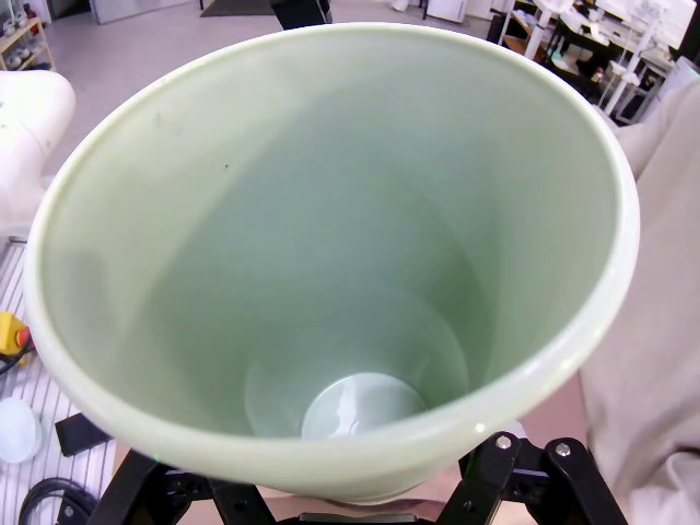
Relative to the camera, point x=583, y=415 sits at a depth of 44.6 centimeters.
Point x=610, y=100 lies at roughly 215.0 centimeters from the camera.
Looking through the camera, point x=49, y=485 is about 42.9 centimeters away.
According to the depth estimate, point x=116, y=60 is 236.0 centimeters from the camera.
